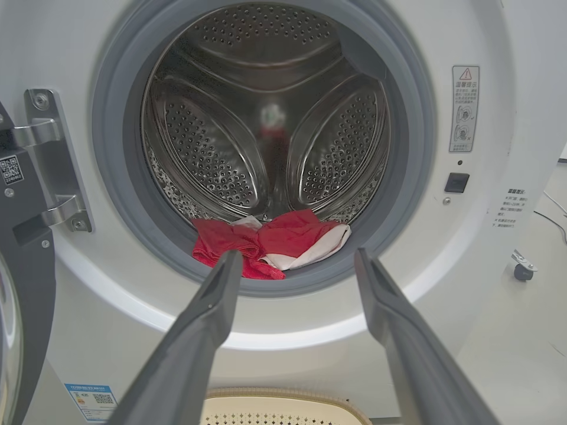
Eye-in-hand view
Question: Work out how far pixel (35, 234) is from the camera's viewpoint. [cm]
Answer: 25.2

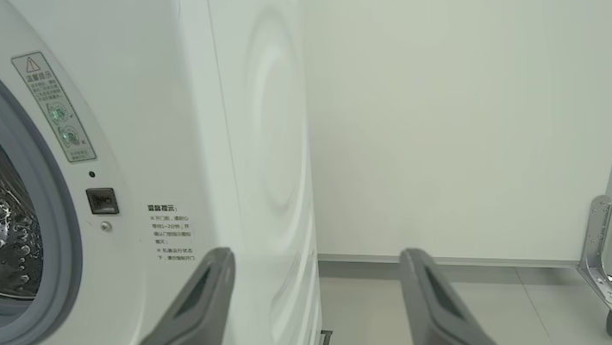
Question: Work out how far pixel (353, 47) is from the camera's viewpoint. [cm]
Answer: 86.7

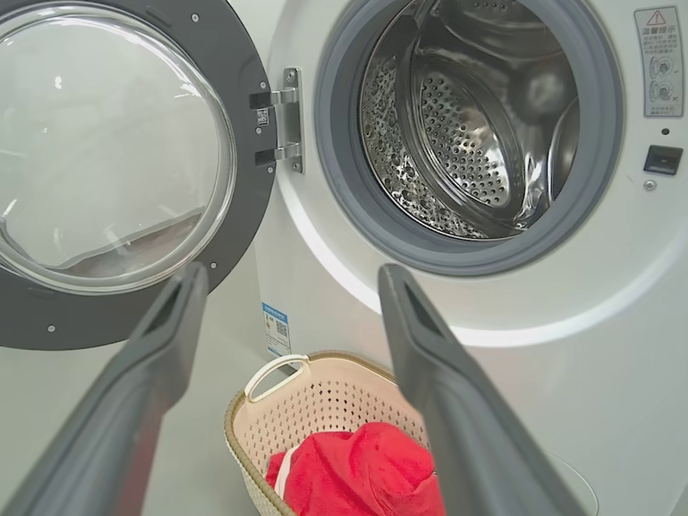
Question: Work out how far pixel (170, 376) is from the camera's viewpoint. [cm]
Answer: 7.8

